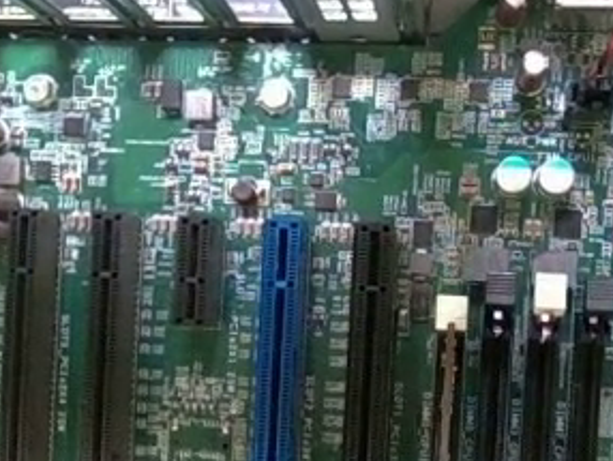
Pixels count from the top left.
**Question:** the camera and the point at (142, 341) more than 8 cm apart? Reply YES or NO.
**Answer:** YES

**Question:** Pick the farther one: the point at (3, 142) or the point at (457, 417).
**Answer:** the point at (3, 142)

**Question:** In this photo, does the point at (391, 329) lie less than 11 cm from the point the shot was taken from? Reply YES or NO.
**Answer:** NO

